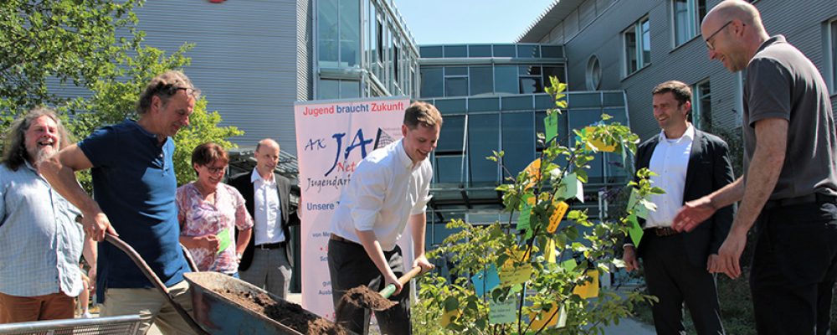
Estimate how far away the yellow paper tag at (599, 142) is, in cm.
314.6
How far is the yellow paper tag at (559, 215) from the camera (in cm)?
311.1
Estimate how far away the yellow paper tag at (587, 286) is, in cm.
314.6
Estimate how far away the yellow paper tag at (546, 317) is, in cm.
316.8
